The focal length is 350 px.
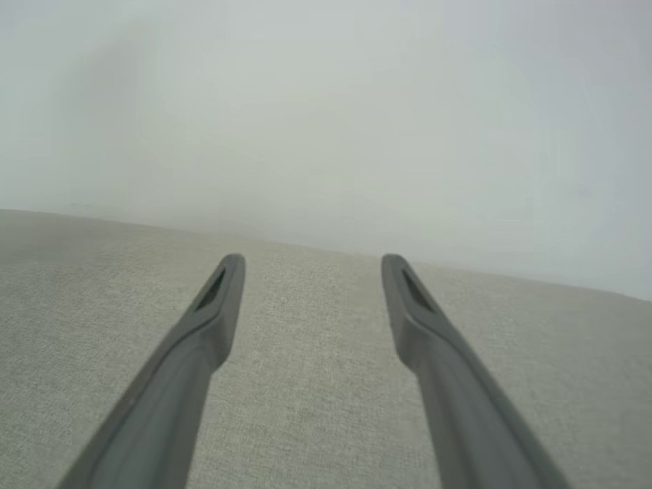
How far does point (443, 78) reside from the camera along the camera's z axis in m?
0.468

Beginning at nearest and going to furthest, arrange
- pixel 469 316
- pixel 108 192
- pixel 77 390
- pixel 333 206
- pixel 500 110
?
pixel 77 390, pixel 469 316, pixel 500 110, pixel 333 206, pixel 108 192

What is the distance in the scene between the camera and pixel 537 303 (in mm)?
386

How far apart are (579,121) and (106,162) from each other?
2.527 feet

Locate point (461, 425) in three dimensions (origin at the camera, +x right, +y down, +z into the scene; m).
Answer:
(0.025, 0.033, 0.064)

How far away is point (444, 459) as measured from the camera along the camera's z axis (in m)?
0.065

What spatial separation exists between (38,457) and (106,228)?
340mm

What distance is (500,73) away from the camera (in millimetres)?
455

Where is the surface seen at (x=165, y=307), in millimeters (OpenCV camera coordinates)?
(-156, 61, 325)

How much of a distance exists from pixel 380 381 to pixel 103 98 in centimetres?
62.7

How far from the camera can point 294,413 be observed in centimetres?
24.4

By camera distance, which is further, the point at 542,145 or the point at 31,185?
the point at 31,185

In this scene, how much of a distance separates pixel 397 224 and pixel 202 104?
1.226 ft

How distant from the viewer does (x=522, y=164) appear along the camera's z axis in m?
0.506

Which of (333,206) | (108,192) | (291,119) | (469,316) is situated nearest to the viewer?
(469,316)

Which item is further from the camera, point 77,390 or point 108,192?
point 108,192

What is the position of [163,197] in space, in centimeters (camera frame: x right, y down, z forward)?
(-31.0, -9.0, 63.9)

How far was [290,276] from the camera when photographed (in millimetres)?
390

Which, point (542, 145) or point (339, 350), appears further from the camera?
point (542, 145)

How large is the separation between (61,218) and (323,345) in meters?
0.474

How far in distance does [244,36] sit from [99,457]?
54.9 cm

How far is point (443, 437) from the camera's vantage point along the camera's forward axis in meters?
0.067

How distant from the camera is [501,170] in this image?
1.689 feet
